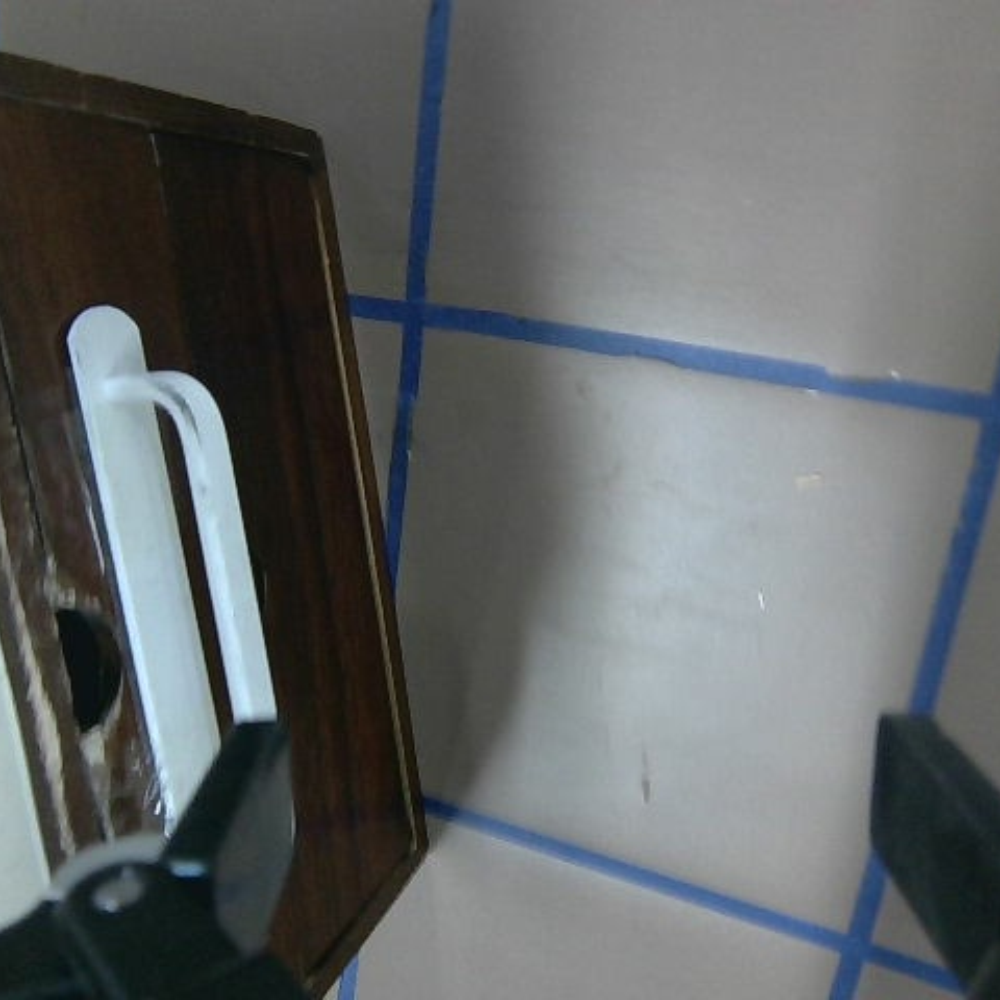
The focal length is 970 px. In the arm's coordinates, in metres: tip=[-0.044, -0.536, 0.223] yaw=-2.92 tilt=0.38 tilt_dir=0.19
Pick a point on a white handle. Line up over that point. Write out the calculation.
White handle: pixel (119, 390)
Where the gripper would land: (788, 477)
Error right in the image ~ -0.168 m
Error up in the image ~ 0.046 m
Image right, in the arm's axes = (cos(yaw), sin(yaw)) = (cos(-2.92), sin(-2.92)) = (-0.976, -0.220)
Image up, in the arm's axes = (-sin(yaw), cos(yaw)) = (0.220, -0.976)
Move = error right * image right + error up * image up = -0.168 * (-0.976, -0.220) + 0.046 * (0.220, -0.976) = (0.174, -0.008) m
New position = tip + move = (-0.044, -0.536) + (0.174, -0.008) = (0.130, -0.544) m
Distance to move = sqrt(0.174**2 + (-0.008)**2) = 0.174 m
Lined up before moving (within 0.02 m)? 0.174 >= 0.02, so no
